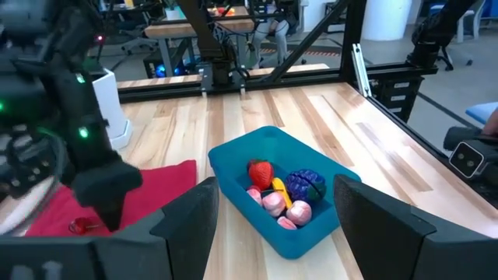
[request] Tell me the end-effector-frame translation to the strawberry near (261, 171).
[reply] Right 0.3 centimeters, then down 11.6 centimeters, then forward 24.7 centimeters.
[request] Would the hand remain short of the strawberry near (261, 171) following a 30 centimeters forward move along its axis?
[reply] Nope.
